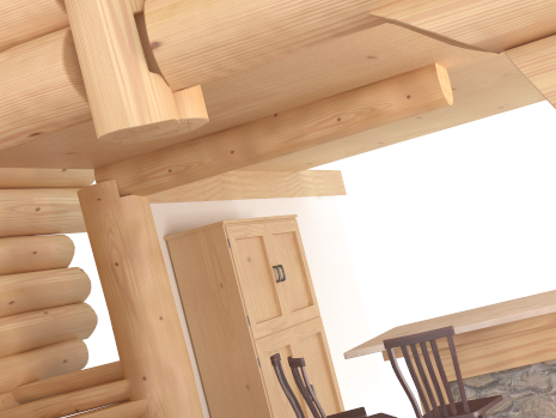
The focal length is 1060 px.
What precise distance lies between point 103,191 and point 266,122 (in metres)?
1.49

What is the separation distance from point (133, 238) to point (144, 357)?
0.97 metres

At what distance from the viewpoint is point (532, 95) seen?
444 inches

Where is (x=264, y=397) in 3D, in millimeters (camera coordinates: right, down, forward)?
(-114, 1644, 9261)

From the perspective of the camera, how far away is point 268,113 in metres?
8.22

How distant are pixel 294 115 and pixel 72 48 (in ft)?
10.8

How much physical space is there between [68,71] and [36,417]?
449 cm

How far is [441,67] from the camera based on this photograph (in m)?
8.00

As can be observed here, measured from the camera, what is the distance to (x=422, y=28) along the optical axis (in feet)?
14.6

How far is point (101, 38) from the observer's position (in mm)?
4889

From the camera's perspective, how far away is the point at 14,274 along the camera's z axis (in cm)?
956

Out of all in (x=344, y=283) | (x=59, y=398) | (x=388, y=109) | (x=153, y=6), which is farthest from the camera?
(x=344, y=283)

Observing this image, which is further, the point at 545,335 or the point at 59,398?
the point at 59,398

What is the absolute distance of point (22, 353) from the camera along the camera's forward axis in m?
9.35

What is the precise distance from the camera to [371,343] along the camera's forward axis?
642 centimetres

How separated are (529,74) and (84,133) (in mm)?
3761

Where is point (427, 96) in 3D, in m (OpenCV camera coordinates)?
(1.11, -0.83, 7.84)

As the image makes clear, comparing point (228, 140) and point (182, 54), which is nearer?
point (182, 54)

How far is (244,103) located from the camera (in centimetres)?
755

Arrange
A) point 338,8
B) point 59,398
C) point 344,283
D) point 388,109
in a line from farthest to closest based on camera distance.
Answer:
point 344,283, point 59,398, point 388,109, point 338,8

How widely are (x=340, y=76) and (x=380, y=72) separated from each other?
0.40m

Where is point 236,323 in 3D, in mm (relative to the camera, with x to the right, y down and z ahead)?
(-365, 1011, 9344)

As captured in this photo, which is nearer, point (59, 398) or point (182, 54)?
point (182, 54)
